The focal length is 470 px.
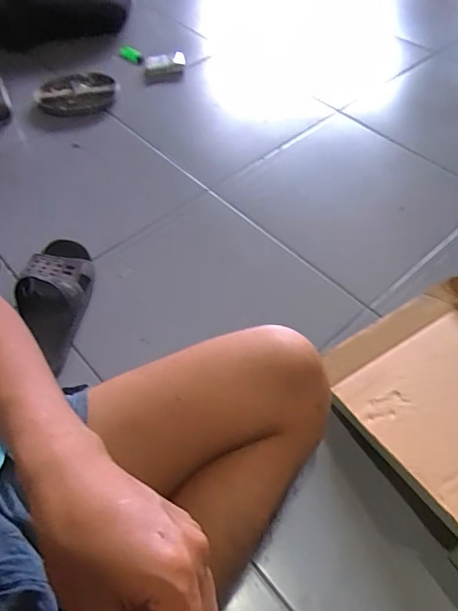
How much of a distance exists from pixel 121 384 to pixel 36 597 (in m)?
0.20

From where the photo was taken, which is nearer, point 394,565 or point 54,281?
point 394,565

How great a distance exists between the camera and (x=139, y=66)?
121.1 cm

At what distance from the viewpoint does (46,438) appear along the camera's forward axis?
276 millimetres

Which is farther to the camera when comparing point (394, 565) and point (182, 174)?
point (182, 174)

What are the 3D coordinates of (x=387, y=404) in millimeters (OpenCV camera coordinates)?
(225, 140, 662)

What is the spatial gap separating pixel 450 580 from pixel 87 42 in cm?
149.3

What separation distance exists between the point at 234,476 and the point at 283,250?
1.611 feet

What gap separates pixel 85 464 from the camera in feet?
0.87

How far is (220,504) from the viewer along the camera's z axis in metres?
0.44

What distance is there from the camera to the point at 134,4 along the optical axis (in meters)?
1.50

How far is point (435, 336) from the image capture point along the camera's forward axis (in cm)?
73.3

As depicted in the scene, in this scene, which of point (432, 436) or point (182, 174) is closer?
point (432, 436)

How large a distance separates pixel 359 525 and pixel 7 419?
1.537 feet

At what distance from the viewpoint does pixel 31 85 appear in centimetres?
110.4

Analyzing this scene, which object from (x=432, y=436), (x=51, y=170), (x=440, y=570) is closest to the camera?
(x=440, y=570)

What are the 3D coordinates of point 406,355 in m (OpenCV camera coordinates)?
(0.271, 0.076, 0.716)

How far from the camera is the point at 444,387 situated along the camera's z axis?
2.185 feet

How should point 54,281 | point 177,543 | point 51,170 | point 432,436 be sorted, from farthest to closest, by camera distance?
point 51,170 > point 54,281 > point 432,436 > point 177,543

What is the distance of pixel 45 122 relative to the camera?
1.10 m

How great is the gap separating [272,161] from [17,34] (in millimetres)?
1011

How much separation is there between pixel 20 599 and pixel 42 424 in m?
0.21

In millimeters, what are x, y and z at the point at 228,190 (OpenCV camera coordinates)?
(-1, -259, 1061)
